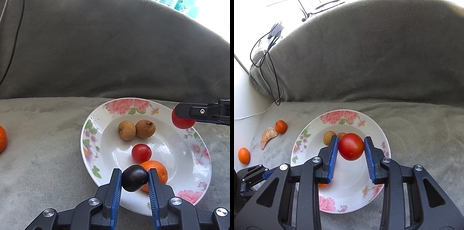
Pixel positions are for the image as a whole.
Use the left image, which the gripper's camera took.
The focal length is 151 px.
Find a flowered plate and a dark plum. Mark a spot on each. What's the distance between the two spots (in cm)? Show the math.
Flowered plate: pixel (88, 148), depth ≈ 15.7 cm
Dark plum: pixel (134, 178), depth ≈ 11.4 cm
Offset across the image ≈ 5.3 cm
Depth offset = 15.7 - 11.4 = 4.3 cm
Straight-line distance = √(offset across the image² + depth offset²) = √(5.3² + 4.3²) = 6.8 cm
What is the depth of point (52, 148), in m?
0.170
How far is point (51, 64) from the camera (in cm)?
20.3
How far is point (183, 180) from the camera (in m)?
0.185
